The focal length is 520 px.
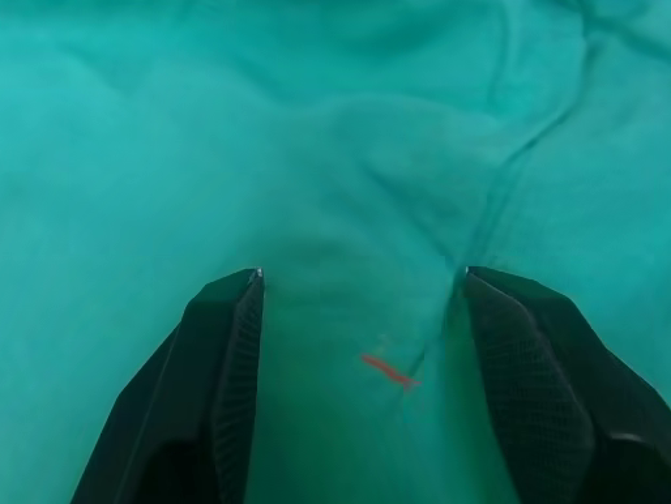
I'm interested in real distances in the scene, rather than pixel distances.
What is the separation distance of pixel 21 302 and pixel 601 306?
0.117m

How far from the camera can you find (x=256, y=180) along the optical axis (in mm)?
109

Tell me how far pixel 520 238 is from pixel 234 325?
0.198 ft

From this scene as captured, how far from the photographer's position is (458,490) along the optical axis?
0.301ft

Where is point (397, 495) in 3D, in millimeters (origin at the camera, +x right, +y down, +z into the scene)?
(11, 43, 92)

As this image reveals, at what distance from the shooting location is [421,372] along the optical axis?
0.099 m

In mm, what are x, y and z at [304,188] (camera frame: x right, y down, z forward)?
(-6, -13, 108)

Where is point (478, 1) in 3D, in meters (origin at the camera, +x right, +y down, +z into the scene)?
(0.032, -0.056, 0.115)

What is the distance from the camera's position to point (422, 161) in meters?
0.110

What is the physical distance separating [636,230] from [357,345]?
0.198 ft

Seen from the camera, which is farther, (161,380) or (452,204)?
(452,204)

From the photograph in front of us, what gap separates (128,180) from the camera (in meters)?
0.110

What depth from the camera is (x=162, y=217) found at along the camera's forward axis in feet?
0.350

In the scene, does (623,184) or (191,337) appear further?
(623,184)

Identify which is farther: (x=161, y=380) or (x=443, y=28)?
(x=443, y=28)

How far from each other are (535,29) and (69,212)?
4.37 inches

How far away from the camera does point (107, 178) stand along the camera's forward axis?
11.1 centimetres

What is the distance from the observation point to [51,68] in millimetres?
124

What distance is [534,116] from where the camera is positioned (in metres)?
0.110

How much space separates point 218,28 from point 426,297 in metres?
0.078

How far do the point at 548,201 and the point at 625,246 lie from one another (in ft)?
0.056
